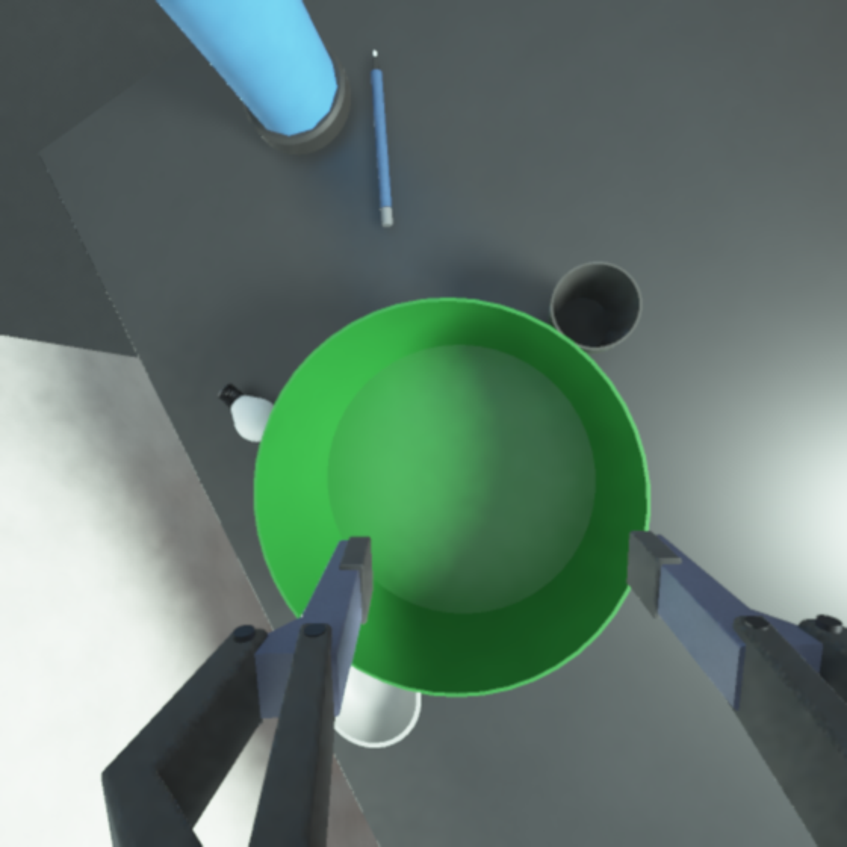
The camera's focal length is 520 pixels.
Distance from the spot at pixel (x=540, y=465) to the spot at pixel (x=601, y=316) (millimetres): 125
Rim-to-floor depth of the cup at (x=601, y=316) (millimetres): 70
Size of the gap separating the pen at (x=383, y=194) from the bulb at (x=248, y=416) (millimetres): 175
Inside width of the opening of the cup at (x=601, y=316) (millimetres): 55
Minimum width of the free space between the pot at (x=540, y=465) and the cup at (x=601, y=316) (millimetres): 5
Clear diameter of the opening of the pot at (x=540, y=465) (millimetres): 245
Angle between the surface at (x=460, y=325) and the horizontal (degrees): 80
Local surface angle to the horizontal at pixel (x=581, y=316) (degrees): 0
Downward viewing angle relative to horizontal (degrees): 81
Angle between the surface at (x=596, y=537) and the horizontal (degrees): 76
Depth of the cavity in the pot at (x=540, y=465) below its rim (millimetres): 99
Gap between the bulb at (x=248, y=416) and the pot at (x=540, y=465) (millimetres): 40
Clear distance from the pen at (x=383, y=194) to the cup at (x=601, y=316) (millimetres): 151
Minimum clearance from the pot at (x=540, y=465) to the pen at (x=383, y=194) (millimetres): 103
